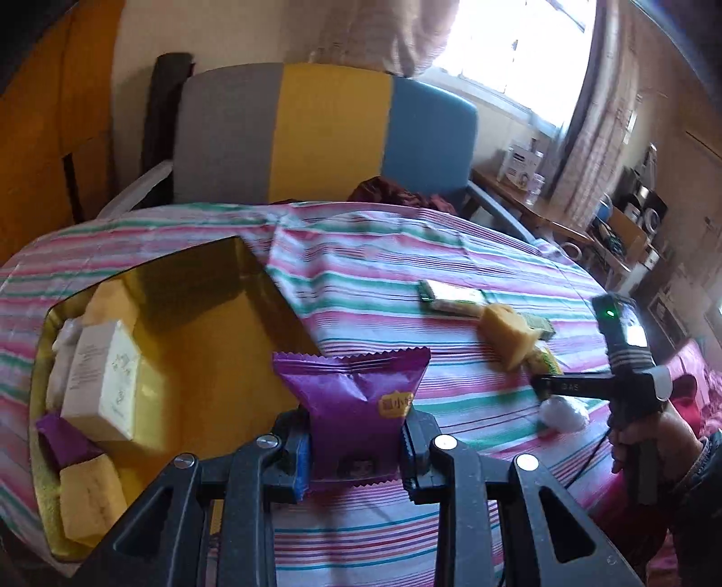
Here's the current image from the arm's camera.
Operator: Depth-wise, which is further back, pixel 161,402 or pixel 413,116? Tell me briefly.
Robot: Pixel 413,116 is more distant.
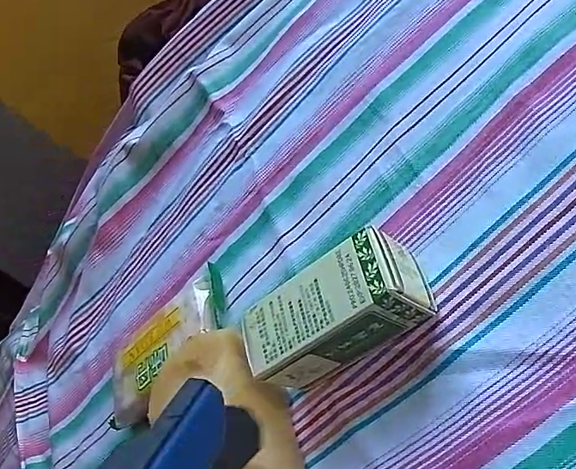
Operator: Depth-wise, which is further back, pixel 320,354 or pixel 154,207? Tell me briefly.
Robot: Pixel 154,207 is more distant.
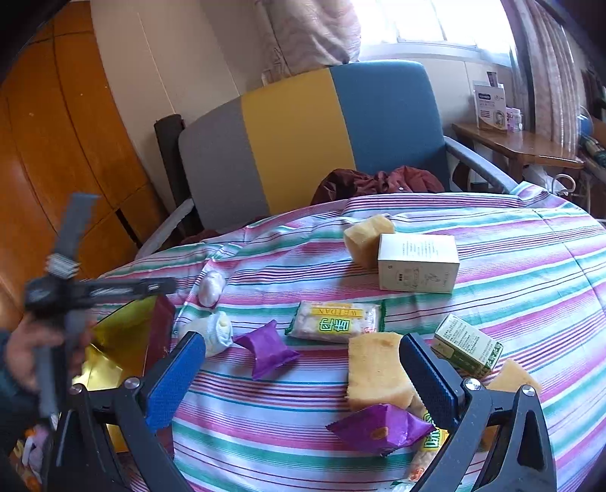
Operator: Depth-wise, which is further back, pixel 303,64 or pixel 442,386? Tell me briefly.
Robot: Pixel 303,64 is more distant.
